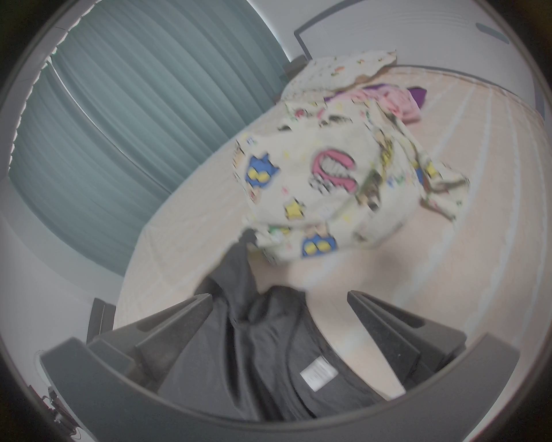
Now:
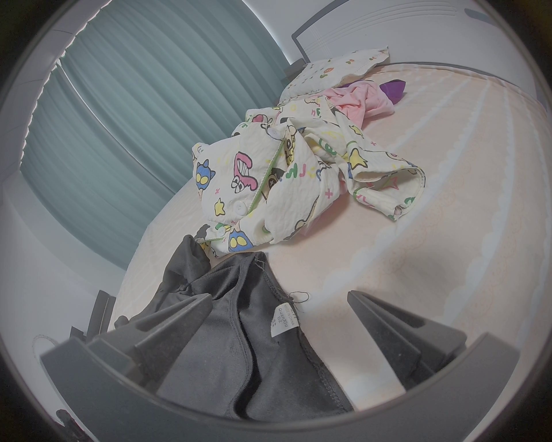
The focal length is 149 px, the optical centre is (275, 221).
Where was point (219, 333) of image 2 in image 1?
[308, 352]
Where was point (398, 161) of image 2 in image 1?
[455, 172]
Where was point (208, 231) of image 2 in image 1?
[259, 236]
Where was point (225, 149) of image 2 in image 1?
[293, 143]
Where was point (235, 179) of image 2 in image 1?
[316, 178]
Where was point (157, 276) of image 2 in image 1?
[175, 286]
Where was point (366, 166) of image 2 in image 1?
[440, 176]
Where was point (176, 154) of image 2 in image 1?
[171, 152]
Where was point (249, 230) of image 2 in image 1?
[344, 235]
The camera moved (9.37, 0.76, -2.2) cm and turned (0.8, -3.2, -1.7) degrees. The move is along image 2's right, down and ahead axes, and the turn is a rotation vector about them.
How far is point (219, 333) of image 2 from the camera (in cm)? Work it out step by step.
Match in image 1: (308, 352)
Lens distortion: too large to triangulate
Depth by eye: about 13.0 cm
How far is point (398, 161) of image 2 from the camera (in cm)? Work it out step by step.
Match in image 1: (455, 172)
Lens distortion: too large to triangulate
Depth by eye: about 10.7 cm
